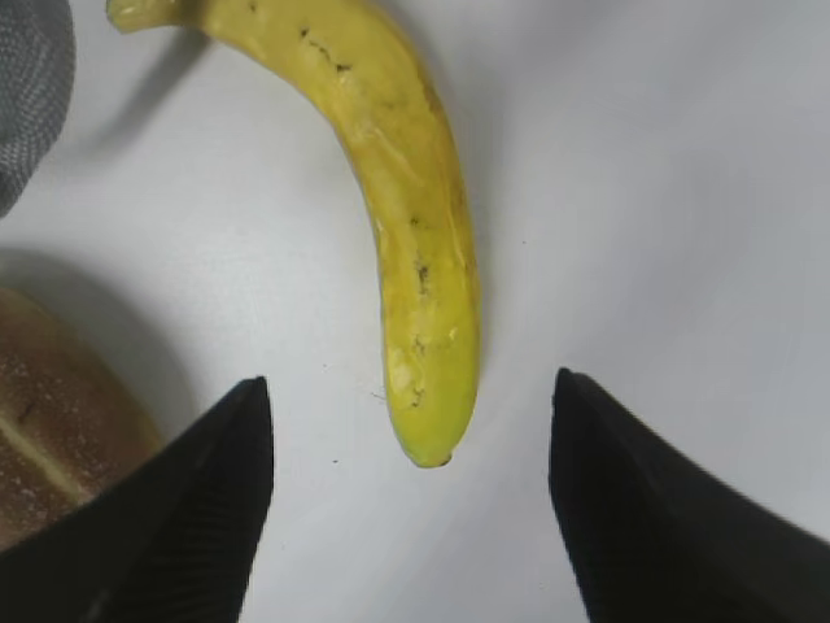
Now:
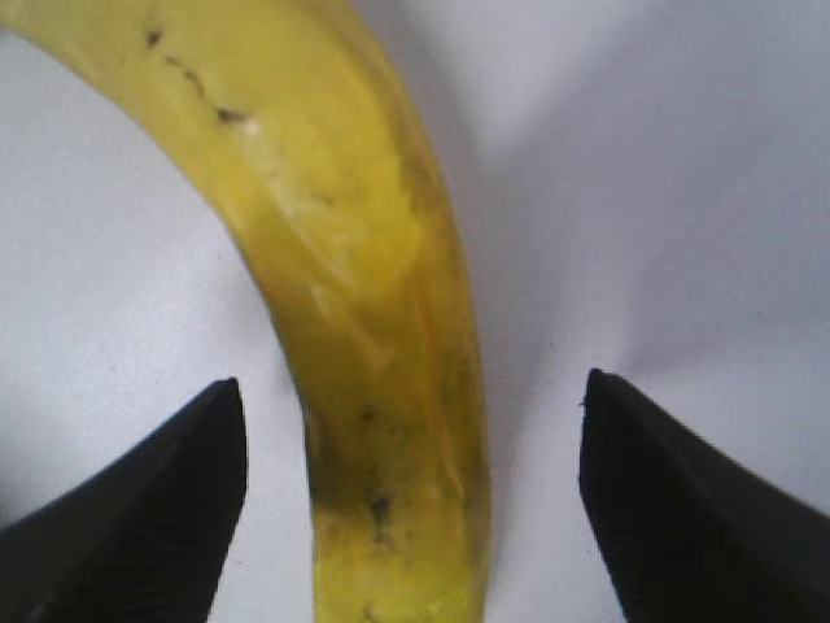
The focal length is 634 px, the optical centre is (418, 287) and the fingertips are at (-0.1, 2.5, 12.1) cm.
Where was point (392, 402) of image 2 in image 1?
[426, 211]
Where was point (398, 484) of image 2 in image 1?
[432, 258]
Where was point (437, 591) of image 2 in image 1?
[454, 321]
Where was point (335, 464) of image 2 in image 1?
[397, 251]
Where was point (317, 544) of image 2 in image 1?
[384, 309]
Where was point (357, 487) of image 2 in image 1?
[410, 262]
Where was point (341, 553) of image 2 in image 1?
[401, 307]
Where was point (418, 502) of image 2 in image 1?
[442, 269]
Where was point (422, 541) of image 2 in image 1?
[445, 292]
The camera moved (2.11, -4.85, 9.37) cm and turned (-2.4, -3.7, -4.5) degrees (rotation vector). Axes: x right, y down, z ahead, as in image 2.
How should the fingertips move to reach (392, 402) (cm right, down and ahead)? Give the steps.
Same point in image 1: (426, 211)
Lens distortion: small
Corrected for the turn = (426, 211) rotated by (2.4, 3.7, 4.5) degrees = (474, 186)
Disparity in y = 186 - 402 = -216 px
Pixels from centre = 186 - 287 = -101 px
Depth = (focal length × move down - pixels from centre × move ahead) / disparity = (634 × (-4.85) - (-101) × 9.37) / (-216) = (-3074.9 - (-946.37)) / (-216) = -2128.53 / (-216) = 9.9 cm
Right of the camera = (x - centre x) × depth / focal length = (392 - 418) × 9.9 / 634 = -0.4 cm
Down from the camera = (y - centre y) × depth / focal length = (402 - 287) × 9.9 / 634 = 1.8 cm
Offset = (right, down, depth) - fingertips = (-0.4, 1.8, 9.9) - (-0.1, 2.5, 12.1) = (-0.3, -0.7, -2.2) cm
If I closed now, would that point be between the fingertips? maybe
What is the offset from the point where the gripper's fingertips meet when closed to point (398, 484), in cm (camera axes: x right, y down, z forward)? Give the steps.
Same point in image 1: (432, 258)
Lens distortion: small
Corrected for the turn = (432, 258) rotated by (2.4, 3.7, 4.5) degrees = (476, 234)
Disparity in y = 234 - 484 = -250 px
Pixels from centre = 234 - 287 = -53 px
Depth = (focal length × move down - pixels from centre × move ahead) / disparity = (634 × (-4.85) - (-53) × 9.37) / (-250) = (-3074.9 - (-496.61)) / (-250) = -2578.29 / (-250) = 10.3 cm
Right of the camera = (x - centre x) × depth / focal length = (398 - 418) × 10.3 / 634 = -0.3 cm
Down from the camera = (y - centre y) × depth / focal length = (484 - 287) × 10.3 / 634 = 3.2 cm
Offset = (right, down, depth) - fingertips = (-0.3, 3.2, 10.3) - (-0.1, 2.5, 12.1) = (-0.2, 0.7, -1.8) cm
If I closed now, would that point be between the fingertips? yes
